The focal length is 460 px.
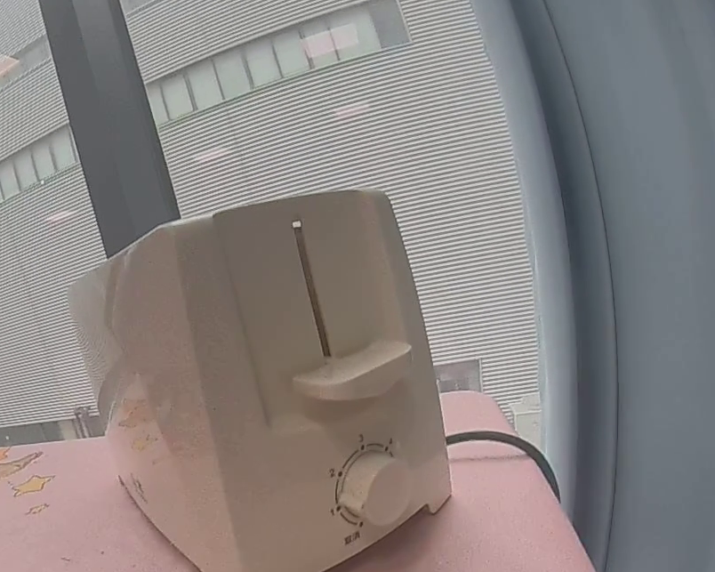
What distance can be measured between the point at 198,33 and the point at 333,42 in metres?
0.213

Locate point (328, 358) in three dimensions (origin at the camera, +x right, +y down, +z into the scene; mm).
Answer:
(-11, 28, 182)

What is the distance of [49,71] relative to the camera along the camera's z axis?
75.1 cm

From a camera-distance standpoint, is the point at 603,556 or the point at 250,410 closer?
the point at 250,410

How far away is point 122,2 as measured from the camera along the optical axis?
0.696 m

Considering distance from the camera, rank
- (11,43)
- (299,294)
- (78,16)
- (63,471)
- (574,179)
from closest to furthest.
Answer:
1. (299,294)
2. (63,471)
3. (574,179)
4. (78,16)
5. (11,43)

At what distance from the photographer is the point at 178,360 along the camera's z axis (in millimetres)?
153

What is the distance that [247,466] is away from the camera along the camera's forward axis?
153 mm

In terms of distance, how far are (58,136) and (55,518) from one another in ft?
2.606

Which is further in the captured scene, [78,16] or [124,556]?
[78,16]

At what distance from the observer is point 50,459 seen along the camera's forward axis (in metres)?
0.349

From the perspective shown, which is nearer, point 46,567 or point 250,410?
point 250,410

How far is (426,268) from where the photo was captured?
2.381 ft

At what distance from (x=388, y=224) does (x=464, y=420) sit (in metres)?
0.184

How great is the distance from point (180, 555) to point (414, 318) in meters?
0.166

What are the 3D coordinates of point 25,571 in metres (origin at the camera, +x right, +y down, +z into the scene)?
(-0.177, 0.158, 0.178)

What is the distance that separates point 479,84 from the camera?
2.245 ft

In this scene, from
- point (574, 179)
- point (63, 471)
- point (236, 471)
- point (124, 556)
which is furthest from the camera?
point (574, 179)

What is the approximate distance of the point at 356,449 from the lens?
0.181 m

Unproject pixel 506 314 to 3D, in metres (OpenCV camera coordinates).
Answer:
(0.226, 0.038, 0.728)

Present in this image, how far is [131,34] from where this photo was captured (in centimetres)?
69.6

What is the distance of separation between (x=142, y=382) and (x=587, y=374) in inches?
19.83

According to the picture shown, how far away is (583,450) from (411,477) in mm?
433
